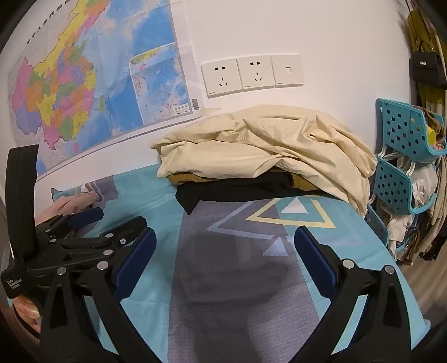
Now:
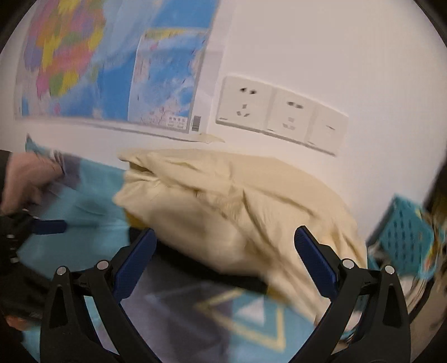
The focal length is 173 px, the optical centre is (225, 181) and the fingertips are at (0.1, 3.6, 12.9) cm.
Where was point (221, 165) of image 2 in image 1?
[224, 117]
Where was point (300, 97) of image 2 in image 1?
[256, 57]
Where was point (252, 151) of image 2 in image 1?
[242, 106]
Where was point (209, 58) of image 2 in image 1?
[184, 58]
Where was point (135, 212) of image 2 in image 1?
[178, 169]
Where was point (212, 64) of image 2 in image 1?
[188, 61]
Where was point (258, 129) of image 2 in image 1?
[238, 89]
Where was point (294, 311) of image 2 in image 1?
[325, 196]
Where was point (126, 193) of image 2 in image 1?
[167, 163]
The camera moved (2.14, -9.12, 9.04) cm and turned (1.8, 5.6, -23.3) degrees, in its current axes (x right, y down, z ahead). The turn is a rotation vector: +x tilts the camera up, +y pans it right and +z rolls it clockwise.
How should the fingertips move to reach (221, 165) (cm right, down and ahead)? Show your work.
Match in image 1: (224, 117)
Lens distortion: too large to triangulate
Depth by eye ≈ 22.4 cm
Right of the camera = (x − centre x) × depth ÷ focal length = (221 − 225) × 22.4 ÷ 173 = -0.5 cm
Down from the camera = (y − centre y) × depth ÷ focal length = (165 − 181) × 22.4 ÷ 173 = -2.1 cm
From the fingertips = (right, down, depth) − fingertips = (-0.5, -2.1, 22.4) − (0.1, 3.6, 12.9) = (-0.6, -5.7, 9.5) cm
Between the fingers? no
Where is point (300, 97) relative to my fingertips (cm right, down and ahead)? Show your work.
Match in image 1: (256, 57)
Lens distortion: too large to triangulate
Depth by eye ≈ 25.6 cm
Right of the camera ≈ 13.1 cm
Down from the camera ≈ -14.7 cm
From the fingertips = (right, down, depth) − fingertips = (13.1, -14.7, 25.6) − (0.1, 3.6, 12.9) = (13.0, -18.3, 12.7) cm
Between the fingers? no
